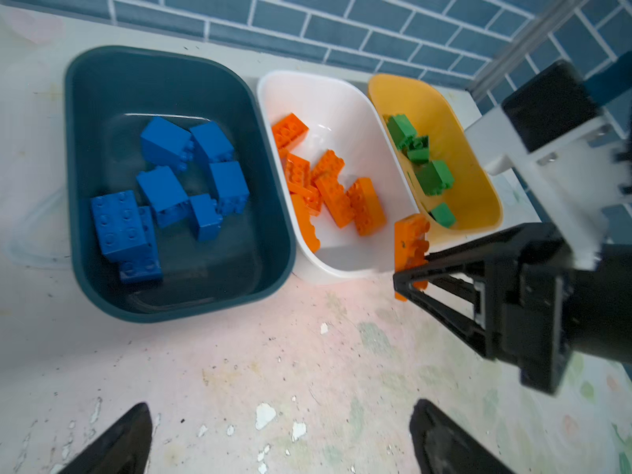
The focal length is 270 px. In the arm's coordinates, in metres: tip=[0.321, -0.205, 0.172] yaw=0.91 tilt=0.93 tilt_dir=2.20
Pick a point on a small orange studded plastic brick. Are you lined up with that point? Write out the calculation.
Small orange studded plastic brick: at (370, 219)
Going straight down, the gripper lands at: (212, 396)
Offset right in the picture: about 0.172 m
Offset up in the picture: about 0.180 m
Picture right, in the arm's axes = (cos(yaw), sin(yaw)) = (cos(0.91), sin(0.91)) = (0.614, 0.790)
Picture up, in the arm's axes = (-sin(yaw), cos(yaw)) = (-0.790, 0.614)
Move = offset right * picture right + offset up * picture up = 0.172 * (0.614, 0.790) + 0.180 * (-0.790, 0.614) = (-0.037, 0.246) m
New position = tip + move = (0.321, -0.205) + (-0.037, 0.246) = (0.284, 0.041) m
Length of the move = sqrt((-0.037)^2 + 0.246^2) = 0.249 m
Lined up (within 0.02 m)? 0.249 >= 0.02, so no
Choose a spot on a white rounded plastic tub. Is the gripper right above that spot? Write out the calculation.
White rounded plastic tub: at (331, 106)
Going straight down, the gripper lands at: (212, 396)
Offset right in the picture: about 0.123 m
Offset up in the picture: about 0.331 m
Picture right, in the arm's axes = (cos(yaw), sin(yaw)) = (cos(0.91), sin(0.91)) = (0.614, 0.790)
Picture up, in the arm's axes = (-sin(yaw), cos(yaw)) = (-0.790, 0.614)
Move = offset right * picture right + offset up * picture up = 0.123 * (0.614, 0.790) + 0.331 * (-0.790, 0.614) = (-0.186, 0.300) m
New position = tip + move = (0.321, -0.205) + (-0.186, 0.300) = (0.135, 0.095) m
Length of the move = sqrt((-0.186)^2 + 0.300^2) = 0.353 m
Lined up (within 0.02 m)? 0.353 >= 0.02, so no
